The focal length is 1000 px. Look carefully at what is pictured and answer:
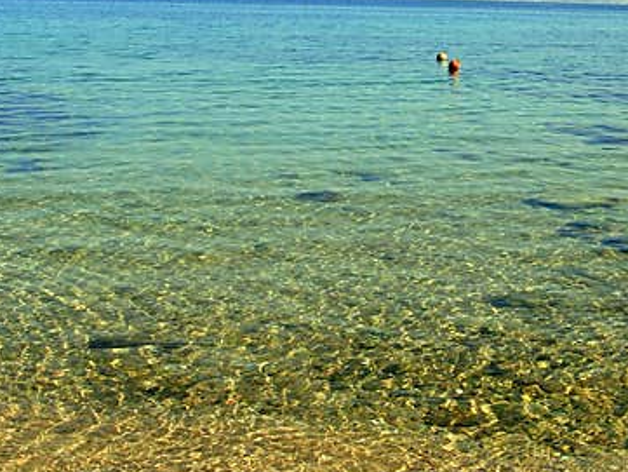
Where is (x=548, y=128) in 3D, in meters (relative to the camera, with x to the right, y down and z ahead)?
(6.99, -3.21, 29.17)

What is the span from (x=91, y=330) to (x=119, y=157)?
11642 mm

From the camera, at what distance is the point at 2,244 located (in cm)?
1463

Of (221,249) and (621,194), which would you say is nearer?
(221,249)

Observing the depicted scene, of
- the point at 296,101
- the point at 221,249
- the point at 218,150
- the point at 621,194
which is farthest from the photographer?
the point at 296,101

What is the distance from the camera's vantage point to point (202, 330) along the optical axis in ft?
36.4

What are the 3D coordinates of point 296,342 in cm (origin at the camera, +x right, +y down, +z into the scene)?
(-17, 113, 1071)

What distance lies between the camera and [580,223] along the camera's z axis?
16060 millimetres

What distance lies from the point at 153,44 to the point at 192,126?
47.2m

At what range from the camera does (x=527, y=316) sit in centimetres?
1144

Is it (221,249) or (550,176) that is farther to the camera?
(550,176)

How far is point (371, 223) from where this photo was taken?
16.0 metres

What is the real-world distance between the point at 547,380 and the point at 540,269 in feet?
13.1

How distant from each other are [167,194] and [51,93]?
67.0 feet

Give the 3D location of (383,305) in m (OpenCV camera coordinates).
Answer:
(0.84, 0.83, 11.85)

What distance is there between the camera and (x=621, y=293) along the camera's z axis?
484 inches

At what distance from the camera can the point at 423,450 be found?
8.22 m

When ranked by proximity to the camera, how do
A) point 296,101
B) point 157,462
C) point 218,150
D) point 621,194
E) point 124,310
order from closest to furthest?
point 157,462, point 124,310, point 621,194, point 218,150, point 296,101

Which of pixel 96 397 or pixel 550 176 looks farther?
pixel 550 176

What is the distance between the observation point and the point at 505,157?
75.9ft

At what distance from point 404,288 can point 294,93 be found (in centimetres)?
2683

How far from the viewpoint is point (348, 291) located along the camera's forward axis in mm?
12397

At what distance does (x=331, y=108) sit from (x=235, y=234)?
722 inches
